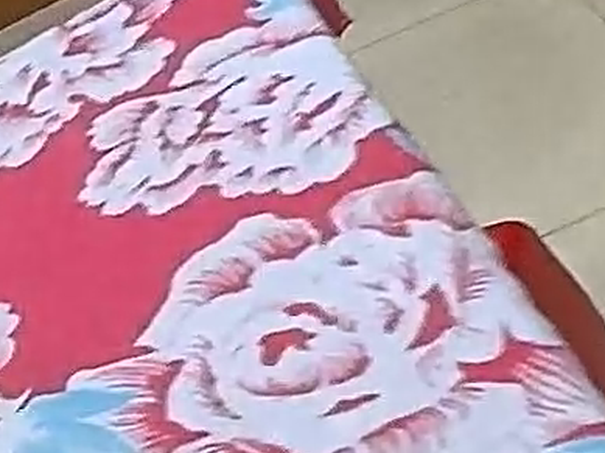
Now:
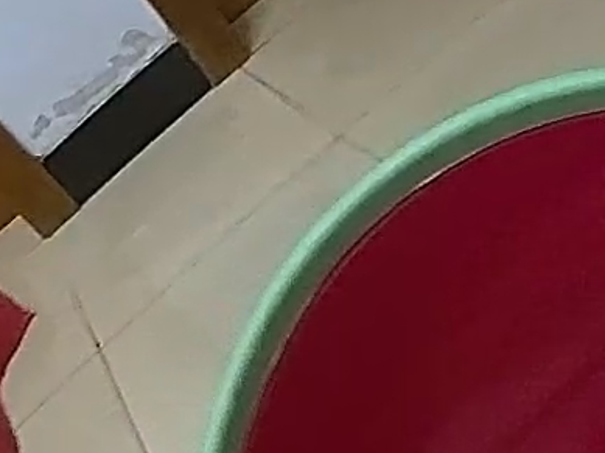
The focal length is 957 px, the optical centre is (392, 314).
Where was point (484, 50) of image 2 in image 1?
out of view
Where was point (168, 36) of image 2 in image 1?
out of view
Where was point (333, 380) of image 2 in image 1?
out of view
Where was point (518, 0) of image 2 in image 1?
out of view
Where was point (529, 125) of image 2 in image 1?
out of view
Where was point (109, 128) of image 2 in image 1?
out of view
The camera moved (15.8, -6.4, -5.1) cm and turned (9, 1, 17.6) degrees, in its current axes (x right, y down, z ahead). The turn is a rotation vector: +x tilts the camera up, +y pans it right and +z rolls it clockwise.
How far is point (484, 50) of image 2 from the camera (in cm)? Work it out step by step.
Same point in image 1: out of view, so can't triangulate
Depth by eye ≈ 141.5 cm
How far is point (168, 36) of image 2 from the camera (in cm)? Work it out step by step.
Same point in image 1: out of view, so can't triangulate
Depth by eye ≈ 176.0 cm
